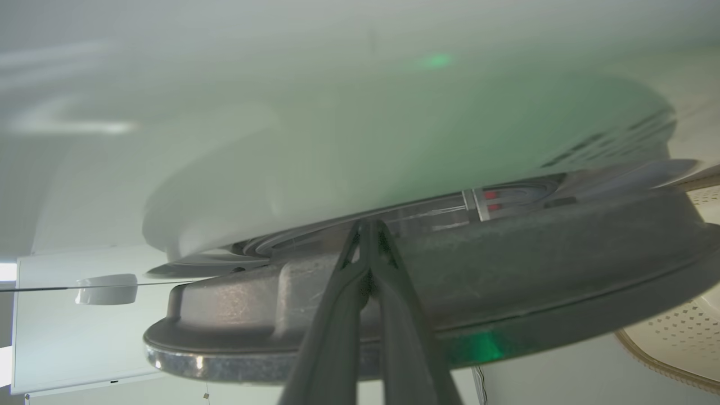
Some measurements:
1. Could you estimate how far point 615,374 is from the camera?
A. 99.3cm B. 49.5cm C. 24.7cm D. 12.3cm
B
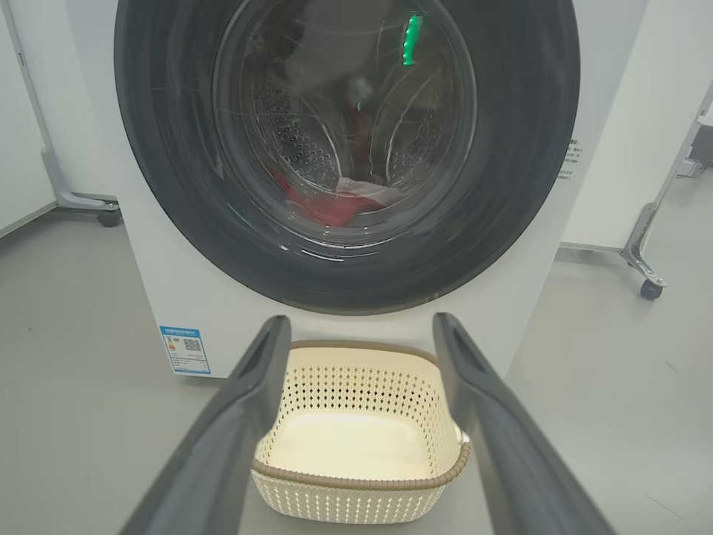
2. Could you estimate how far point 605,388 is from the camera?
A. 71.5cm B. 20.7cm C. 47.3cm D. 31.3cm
A
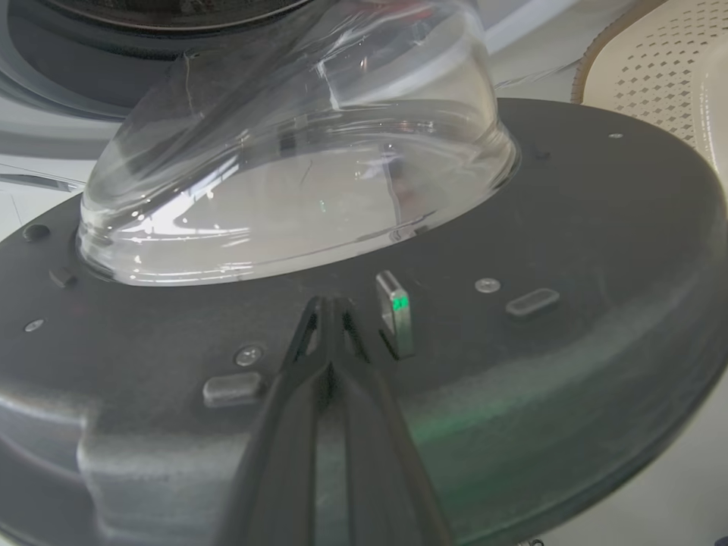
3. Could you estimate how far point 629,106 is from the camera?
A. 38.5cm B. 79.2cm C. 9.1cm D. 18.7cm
A
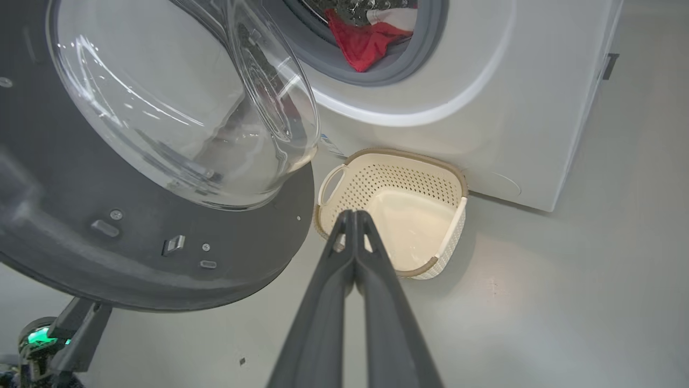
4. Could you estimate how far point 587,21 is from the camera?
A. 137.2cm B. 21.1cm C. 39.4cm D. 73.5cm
B
